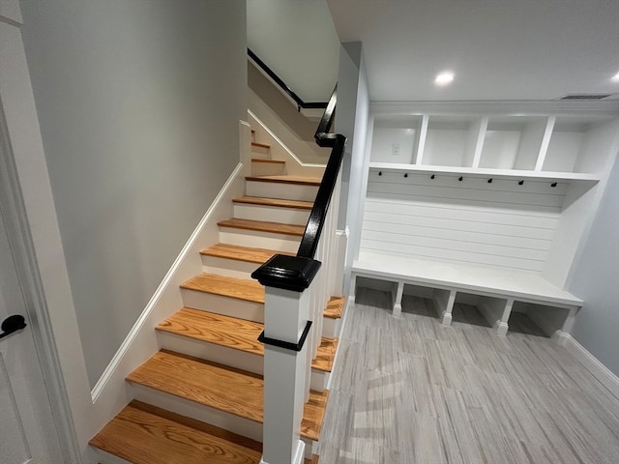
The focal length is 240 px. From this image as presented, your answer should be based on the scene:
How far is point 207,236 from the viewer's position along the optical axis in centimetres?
179

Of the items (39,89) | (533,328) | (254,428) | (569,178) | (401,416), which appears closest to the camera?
(39,89)

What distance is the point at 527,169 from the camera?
2.41 meters

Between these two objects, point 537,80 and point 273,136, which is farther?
point 273,136

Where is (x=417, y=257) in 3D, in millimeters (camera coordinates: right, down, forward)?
(1353, 322, 2988)

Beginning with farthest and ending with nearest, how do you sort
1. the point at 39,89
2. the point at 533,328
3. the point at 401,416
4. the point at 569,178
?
the point at 533,328, the point at 569,178, the point at 401,416, the point at 39,89

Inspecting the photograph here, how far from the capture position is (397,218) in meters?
2.95

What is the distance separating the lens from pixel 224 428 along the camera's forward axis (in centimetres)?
114

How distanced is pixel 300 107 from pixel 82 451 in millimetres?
3122

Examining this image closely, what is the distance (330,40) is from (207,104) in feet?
5.87

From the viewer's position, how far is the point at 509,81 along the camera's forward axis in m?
1.81

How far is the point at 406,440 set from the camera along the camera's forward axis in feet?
4.66

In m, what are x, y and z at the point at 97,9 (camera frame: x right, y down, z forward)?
(-0.86, -0.90, 0.96)

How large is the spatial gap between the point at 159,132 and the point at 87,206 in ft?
1.80

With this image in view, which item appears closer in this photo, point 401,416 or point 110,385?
point 110,385

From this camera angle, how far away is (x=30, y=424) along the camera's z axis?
3.06 ft

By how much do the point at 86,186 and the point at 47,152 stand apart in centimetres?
17

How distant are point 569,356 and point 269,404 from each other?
117 inches

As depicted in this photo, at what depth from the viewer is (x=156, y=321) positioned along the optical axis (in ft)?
4.49

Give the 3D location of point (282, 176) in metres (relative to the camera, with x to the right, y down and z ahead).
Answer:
(-0.31, -0.64, 2.75)

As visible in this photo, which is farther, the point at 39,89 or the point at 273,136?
the point at 273,136

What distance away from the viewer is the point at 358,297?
3084 mm

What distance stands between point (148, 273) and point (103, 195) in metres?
0.47
